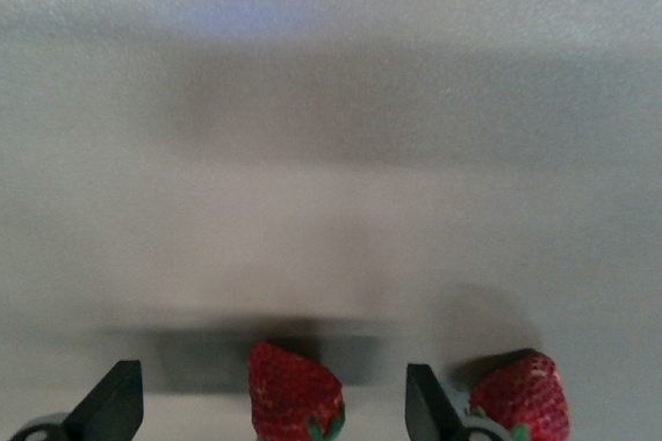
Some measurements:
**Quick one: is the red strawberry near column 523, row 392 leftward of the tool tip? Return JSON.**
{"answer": false}

